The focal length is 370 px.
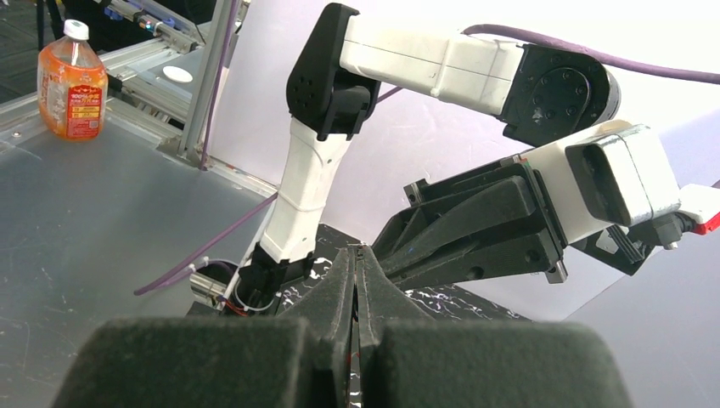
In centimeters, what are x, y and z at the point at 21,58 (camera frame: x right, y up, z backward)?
(-166.3, 73.3, -179.1)

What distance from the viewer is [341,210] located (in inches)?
34.53

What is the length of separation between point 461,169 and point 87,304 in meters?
0.684

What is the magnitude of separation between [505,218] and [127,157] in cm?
73.8

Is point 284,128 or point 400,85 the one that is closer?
point 400,85

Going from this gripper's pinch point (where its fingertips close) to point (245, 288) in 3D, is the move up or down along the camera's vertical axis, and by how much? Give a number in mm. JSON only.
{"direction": "down", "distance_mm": 102}

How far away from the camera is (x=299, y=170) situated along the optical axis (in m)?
0.449

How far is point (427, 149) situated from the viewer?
0.769 meters

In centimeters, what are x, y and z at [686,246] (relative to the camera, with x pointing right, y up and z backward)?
(69.9, -8.4, -78.1)

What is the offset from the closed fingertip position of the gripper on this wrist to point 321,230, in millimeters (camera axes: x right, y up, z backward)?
(-86, -32, -677)

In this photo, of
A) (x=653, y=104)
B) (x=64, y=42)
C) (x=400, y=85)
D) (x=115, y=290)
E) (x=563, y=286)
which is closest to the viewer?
(x=400, y=85)

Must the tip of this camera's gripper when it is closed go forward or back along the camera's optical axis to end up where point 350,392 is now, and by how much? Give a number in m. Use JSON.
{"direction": "back", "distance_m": 0.082}

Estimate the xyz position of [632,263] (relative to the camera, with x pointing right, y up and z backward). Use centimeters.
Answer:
(18.2, -3.7, -24.4)

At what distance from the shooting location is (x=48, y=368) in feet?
1.368

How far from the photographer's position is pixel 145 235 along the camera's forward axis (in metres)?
0.602

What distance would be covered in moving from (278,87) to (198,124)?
0.181m

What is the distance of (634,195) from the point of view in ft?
0.518

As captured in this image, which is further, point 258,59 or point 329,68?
point 258,59

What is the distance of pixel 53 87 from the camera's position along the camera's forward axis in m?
0.596

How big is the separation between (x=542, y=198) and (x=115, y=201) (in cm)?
66.4

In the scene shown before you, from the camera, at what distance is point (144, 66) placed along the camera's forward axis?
0.904 m

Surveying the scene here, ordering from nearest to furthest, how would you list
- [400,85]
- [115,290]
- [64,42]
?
[400,85]
[115,290]
[64,42]

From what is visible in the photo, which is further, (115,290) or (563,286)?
(563,286)

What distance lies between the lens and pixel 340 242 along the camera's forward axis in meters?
0.829

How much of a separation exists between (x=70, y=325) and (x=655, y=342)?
1023 mm

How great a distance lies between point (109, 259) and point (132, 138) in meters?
0.315

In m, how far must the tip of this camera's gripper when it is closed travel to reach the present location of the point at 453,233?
0.084
